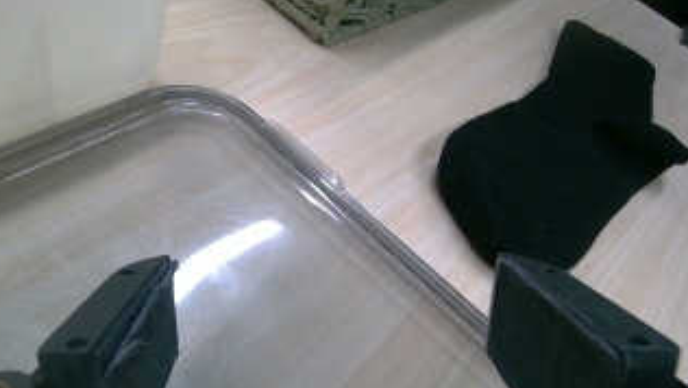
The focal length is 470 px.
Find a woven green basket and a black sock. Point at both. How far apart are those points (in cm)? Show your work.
Woven green basket: pixel (336, 16), depth ≈ 23.0 cm
Black sock: pixel (545, 164), depth ≈ 23.7 cm
Difference across the image ≈ 12.8 cm
Depth difference = 23.7 - 23.0 = 0.7 cm
Total distance = √(difference across the image² + depth difference²) = √(12.8² + 0.7²) = 12.8 cm
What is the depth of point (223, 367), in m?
0.14
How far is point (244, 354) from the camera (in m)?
0.14
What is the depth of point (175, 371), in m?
0.13
